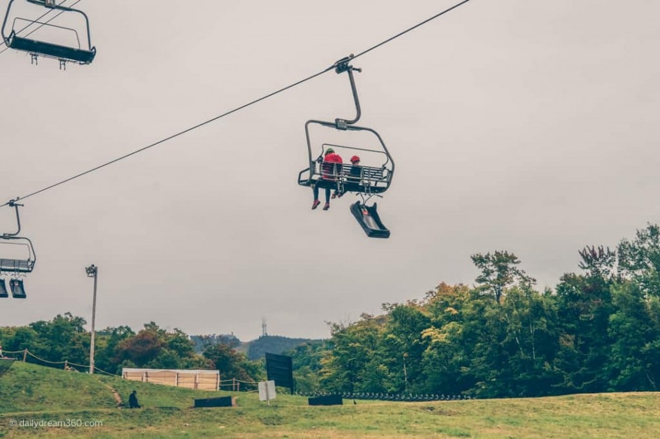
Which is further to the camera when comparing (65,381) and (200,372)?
(200,372)

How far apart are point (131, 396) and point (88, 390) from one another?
34.1 ft

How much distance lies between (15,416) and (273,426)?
1535 centimetres

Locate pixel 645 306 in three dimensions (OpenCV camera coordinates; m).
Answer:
(31.35, 8.65, 74.44)

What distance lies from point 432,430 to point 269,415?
10.8 meters

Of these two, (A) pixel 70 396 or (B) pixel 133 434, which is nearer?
(B) pixel 133 434

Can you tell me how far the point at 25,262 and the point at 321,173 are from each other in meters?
24.4

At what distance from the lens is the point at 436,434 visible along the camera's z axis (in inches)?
1561

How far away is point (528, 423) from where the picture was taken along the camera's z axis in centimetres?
4384

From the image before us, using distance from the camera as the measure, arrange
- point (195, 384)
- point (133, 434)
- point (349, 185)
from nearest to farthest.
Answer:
1. point (349, 185)
2. point (133, 434)
3. point (195, 384)

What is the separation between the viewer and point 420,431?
40.7 m

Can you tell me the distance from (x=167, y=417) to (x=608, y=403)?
28.8 metres

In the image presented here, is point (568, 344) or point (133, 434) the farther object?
point (568, 344)

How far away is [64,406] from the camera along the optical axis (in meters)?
52.8

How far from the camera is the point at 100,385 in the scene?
59125 millimetres

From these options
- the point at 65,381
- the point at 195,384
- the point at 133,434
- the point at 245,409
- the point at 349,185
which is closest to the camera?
the point at 349,185

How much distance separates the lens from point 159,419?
4503cm

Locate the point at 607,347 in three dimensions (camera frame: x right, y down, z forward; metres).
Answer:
(28.73, 13.28, 77.56)

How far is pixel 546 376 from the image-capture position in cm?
7900

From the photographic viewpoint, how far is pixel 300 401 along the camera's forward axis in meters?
57.9

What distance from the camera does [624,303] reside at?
7562 cm

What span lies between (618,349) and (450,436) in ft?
138

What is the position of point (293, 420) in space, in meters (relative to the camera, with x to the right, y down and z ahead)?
(-2.19, 12.11, 45.12)
